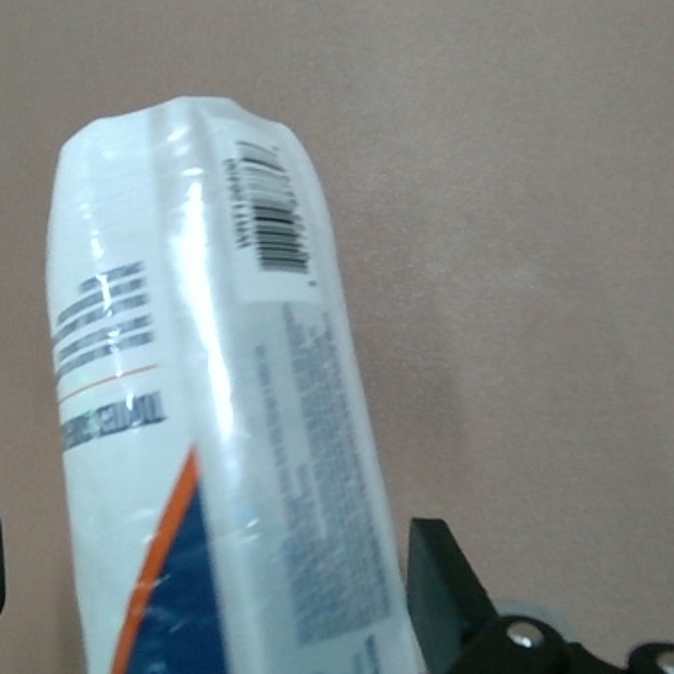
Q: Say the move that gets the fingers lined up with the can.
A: 3 millimeters right and 46 millimeters up
